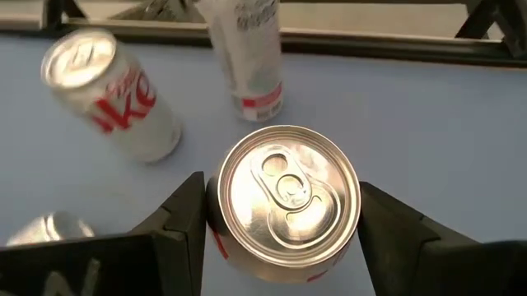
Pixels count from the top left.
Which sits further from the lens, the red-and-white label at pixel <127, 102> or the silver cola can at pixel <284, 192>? The red-and-white label
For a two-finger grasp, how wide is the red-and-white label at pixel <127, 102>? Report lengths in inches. 1.4 in
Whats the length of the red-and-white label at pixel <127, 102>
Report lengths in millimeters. 52 mm
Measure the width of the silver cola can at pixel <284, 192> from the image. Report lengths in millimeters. 53 mm
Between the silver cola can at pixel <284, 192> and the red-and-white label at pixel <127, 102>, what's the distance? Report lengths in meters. 0.168 m
